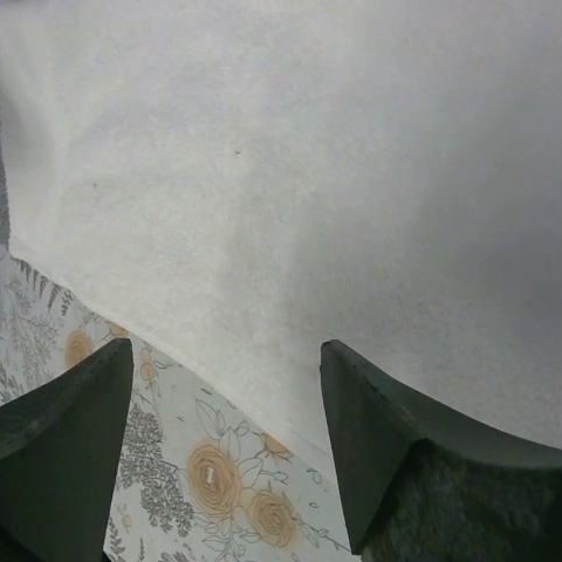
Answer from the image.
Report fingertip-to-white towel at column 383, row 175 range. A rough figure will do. 11 centimetres.
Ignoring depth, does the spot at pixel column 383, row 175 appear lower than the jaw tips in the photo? No.
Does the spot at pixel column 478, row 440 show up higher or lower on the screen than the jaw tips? Lower.
